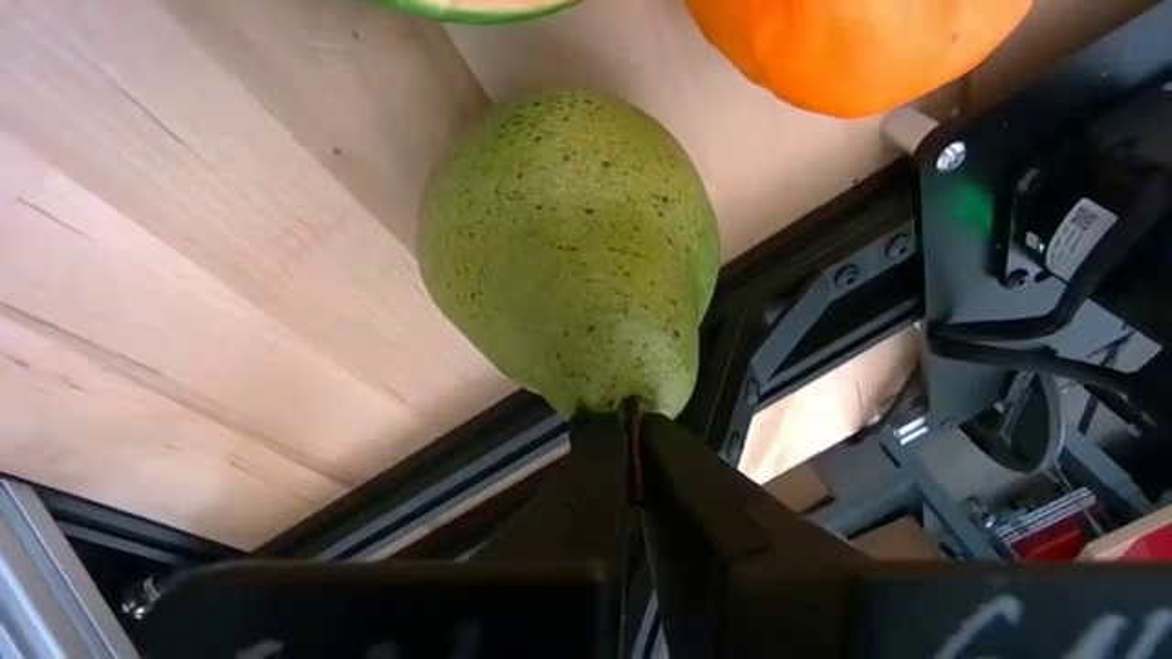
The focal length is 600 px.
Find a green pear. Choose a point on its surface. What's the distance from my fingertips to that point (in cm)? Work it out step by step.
Where the fingertips would meet: pixel (639, 435), depth ≈ 10.9 cm
Green pear: pixel (572, 248), depth ≈ 11.2 cm
Ahead = object depth - fingertip depth = 11.2 - 10.9 = 0.3 cm
Right of the fingertips ≈ -1.2 cm
Down from the fingertips ≈ -3.5 cm
Distance = √(ahead² + right² + down²) = √(0.3² + (-1.2)² + (-3.5)²) = 3.7 cm
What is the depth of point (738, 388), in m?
0.19
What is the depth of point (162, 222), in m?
0.15
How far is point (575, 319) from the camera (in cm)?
10.9
